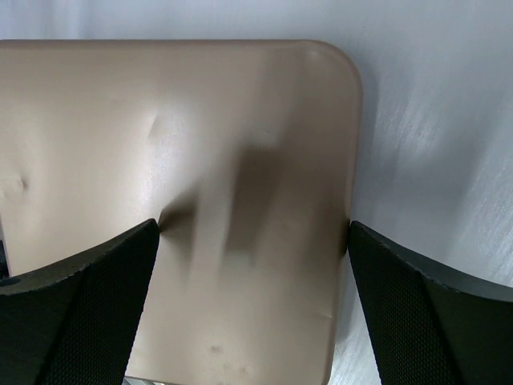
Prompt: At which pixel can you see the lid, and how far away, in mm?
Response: x=200, y=160, 138 mm

